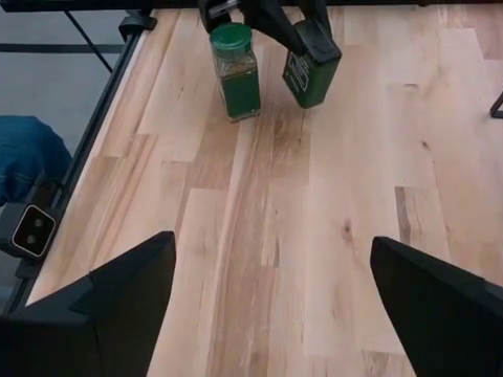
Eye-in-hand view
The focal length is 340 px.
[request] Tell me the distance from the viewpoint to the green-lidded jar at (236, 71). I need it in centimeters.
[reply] About 36.0 cm
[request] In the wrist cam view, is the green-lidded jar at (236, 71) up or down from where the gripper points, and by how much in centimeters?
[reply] Up: 4.8 cm
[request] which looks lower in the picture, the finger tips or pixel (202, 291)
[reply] Pixel (202, 291)
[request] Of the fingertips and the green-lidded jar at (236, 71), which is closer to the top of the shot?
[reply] The green-lidded jar at (236, 71)
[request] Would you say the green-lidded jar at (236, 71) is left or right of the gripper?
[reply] Left
